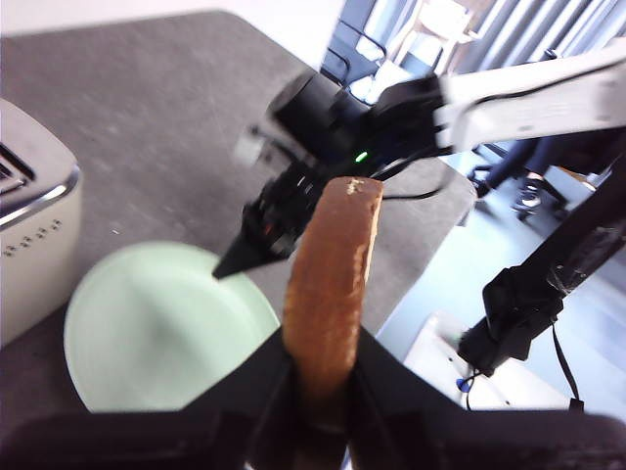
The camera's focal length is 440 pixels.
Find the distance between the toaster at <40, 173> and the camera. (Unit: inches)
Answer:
Somewhere near 13.7 inches.
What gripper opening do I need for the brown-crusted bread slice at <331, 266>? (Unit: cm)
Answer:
Looks like 1.6 centimeters.
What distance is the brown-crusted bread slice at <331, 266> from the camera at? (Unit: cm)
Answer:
Roughly 9.5 centimeters.
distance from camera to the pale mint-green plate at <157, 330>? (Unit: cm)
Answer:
Approximately 47.5 centimeters.
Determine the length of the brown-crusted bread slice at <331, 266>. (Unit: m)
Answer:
Probably 0.064 meters.
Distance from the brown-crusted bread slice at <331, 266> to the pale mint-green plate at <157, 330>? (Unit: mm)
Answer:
429 millimeters
